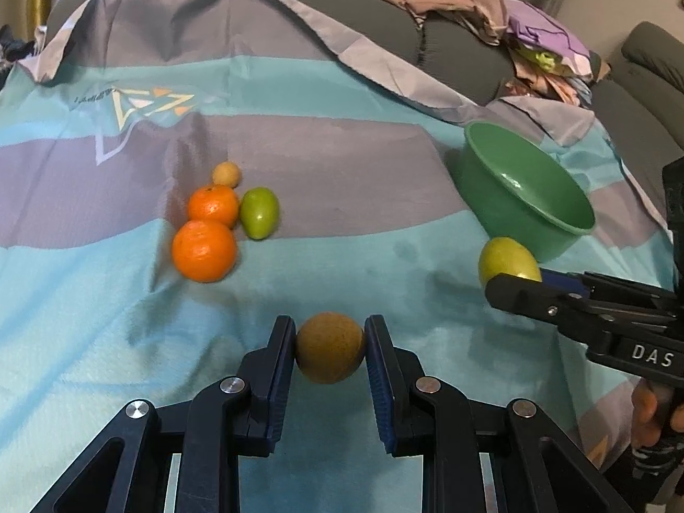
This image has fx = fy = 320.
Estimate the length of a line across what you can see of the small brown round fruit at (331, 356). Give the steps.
Real size ≈ 2.7 cm
Edges: (331, 311), (331, 384)
Apparent size = 384 - 311 = 73 px
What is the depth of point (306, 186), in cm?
31.6
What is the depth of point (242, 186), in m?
0.297
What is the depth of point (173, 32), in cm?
41.0
